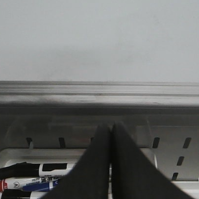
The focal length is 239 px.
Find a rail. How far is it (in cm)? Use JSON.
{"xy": [111, 92], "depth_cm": 19.5}
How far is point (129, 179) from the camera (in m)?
0.069
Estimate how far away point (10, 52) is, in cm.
19.7
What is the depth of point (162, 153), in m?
0.330
